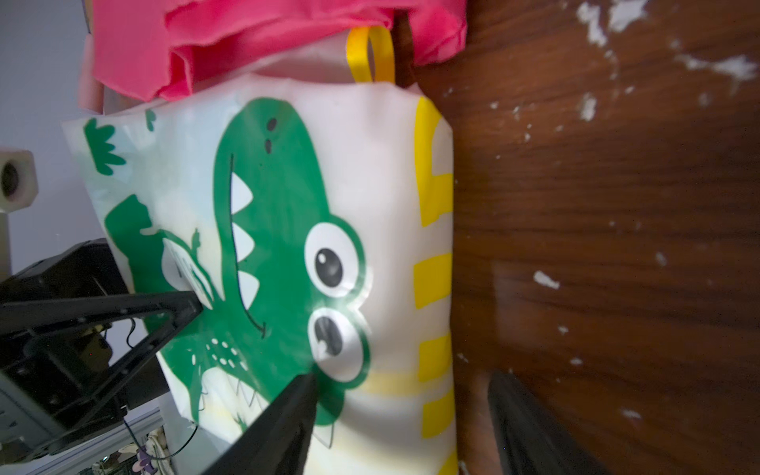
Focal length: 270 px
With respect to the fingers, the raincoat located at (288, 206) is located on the left.
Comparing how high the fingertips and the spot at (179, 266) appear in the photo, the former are lower.
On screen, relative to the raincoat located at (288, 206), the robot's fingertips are lower.
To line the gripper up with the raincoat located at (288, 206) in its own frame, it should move 3.7 cm to the left and 5.7 cm up.
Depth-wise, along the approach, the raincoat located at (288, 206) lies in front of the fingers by 2.1 cm.
